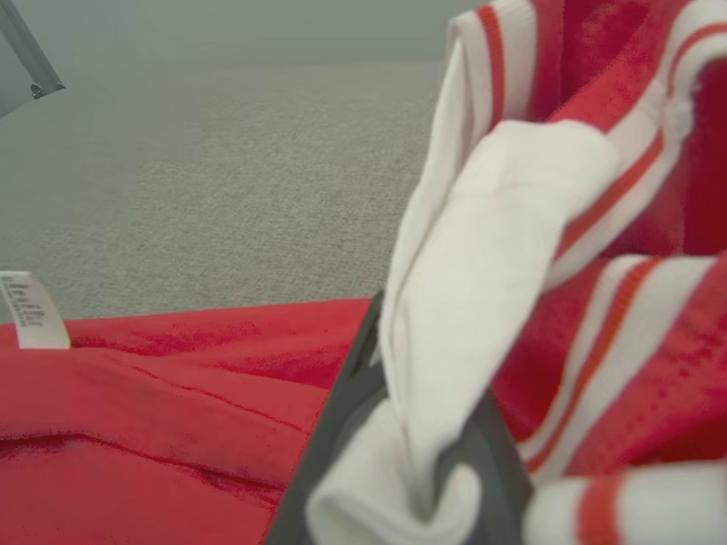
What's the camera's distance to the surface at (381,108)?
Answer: 33.0 centimetres
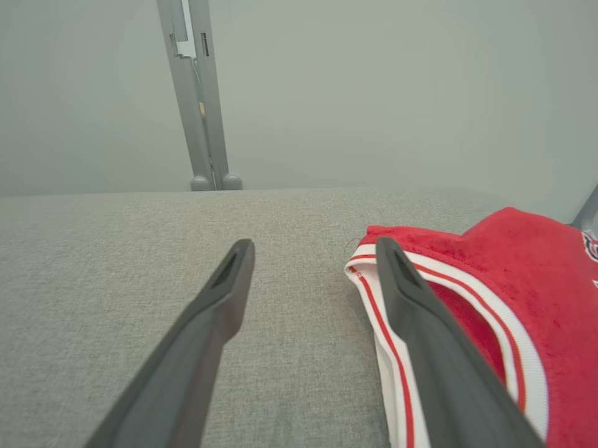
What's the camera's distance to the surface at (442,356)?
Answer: 6.6 centimetres
